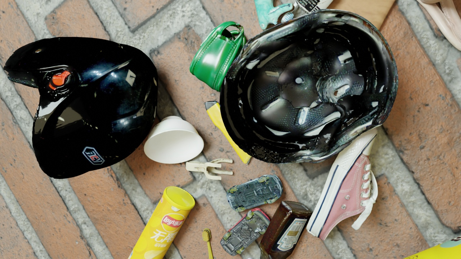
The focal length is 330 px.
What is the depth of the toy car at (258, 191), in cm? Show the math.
Edge pixels: (228, 202), (282, 184)
Actual size across the line of sight ≈ 11.5 cm
Size in pixels = sqrt((282 - 228)^2 + (202 - 184)^2) = 57 px
Depth = focal length * actual size / size in pixels = 330 * 11.5 / 57 = 66.6 cm
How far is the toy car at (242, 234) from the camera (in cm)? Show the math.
Edge pixels: (225, 250), (265, 213)
Actual size across the line of sight ≈ 11.3 cm
Size in pixels = sqrt((265 - 225)^2 + (250 - 213)^2) = 54 px
Depth = focal length * actual size / size in pixels = 330 * 11.3 / 54 = 69.1 cm
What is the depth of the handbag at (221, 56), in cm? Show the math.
Edge pixels: (234, 21), (202, 81)
Actual size across the line of sight ≈ 12.5 cm
Size in pixels = sqrt((234 - 202)^2 + (81 - 21)^2) = 68 px
Depth = focal length * actual size / size in pixels = 330 * 12.5 / 68 = 60.7 cm
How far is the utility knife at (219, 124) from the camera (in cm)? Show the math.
Edge pixels: (208, 101), (246, 164)
Actual size across the line of sight ≈ 15.2 cm
Size in pixels = sqrt((246 - 208)^2 + (164 - 101)^2) = 74 px
Depth = focal length * actual size / size in pixels = 330 * 15.2 / 74 = 67.8 cm
